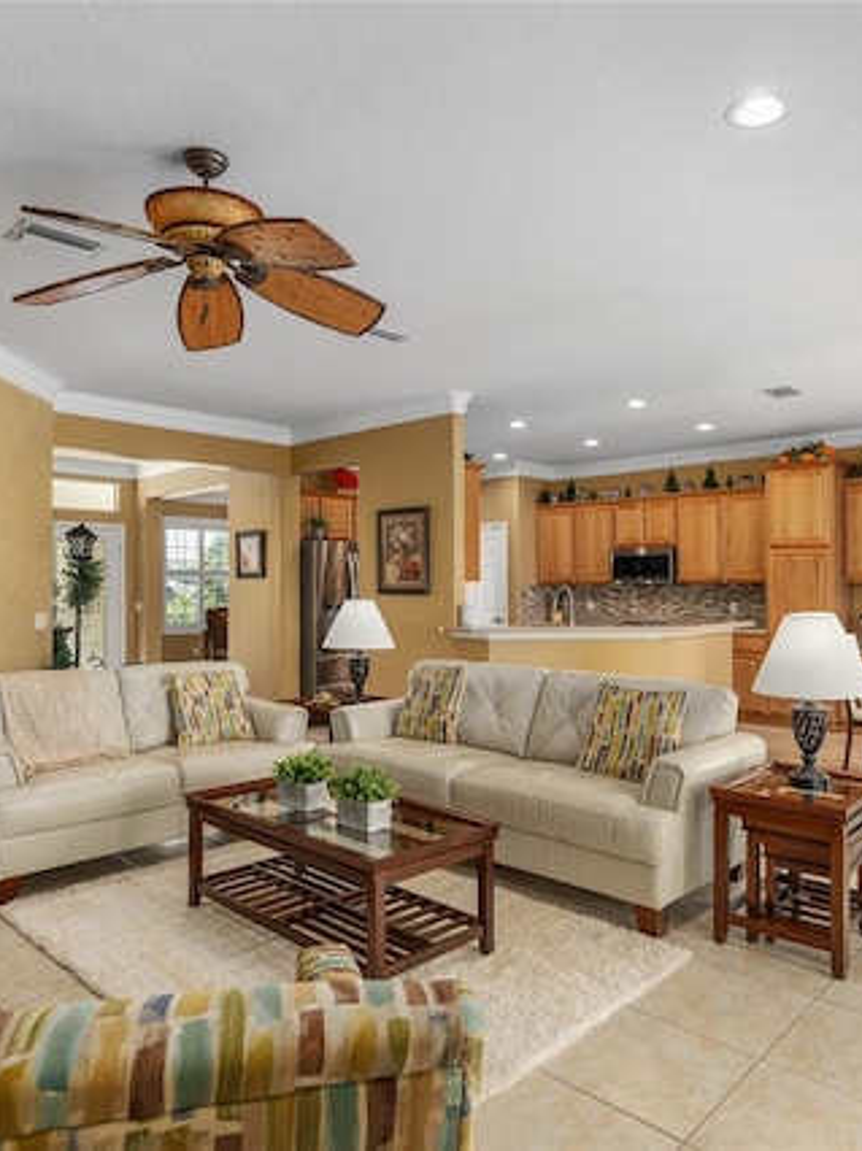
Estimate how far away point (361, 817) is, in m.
3.309
